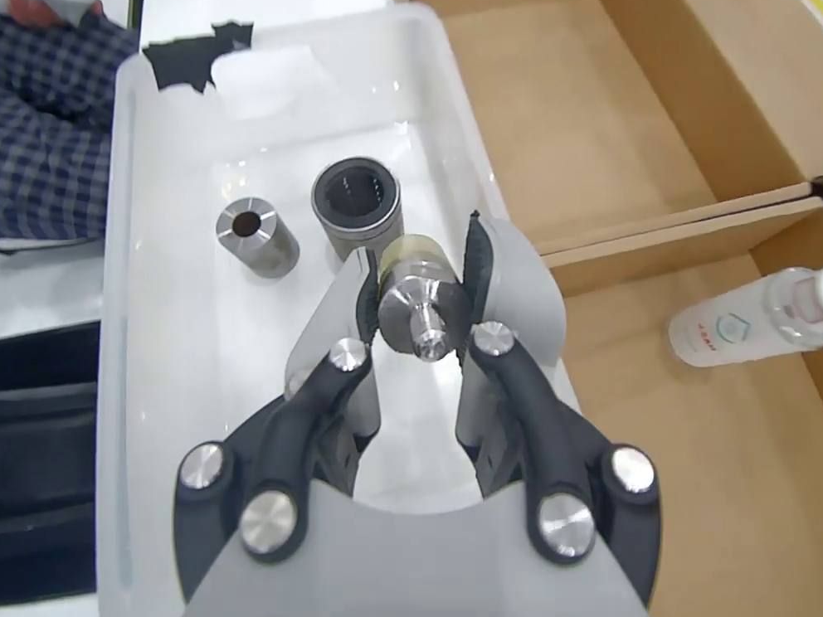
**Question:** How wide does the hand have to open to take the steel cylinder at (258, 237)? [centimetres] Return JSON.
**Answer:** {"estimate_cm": 3.6}

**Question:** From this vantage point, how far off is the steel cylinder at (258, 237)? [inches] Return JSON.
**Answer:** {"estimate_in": 9.4}

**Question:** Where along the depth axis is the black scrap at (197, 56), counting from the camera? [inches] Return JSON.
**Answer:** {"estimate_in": 9.4}

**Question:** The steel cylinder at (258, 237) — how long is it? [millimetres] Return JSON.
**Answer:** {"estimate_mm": 58}

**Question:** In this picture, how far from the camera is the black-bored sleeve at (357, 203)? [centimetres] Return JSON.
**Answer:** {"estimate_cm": 26.4}

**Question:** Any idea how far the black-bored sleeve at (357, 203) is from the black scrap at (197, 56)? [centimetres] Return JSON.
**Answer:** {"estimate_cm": 13.1}

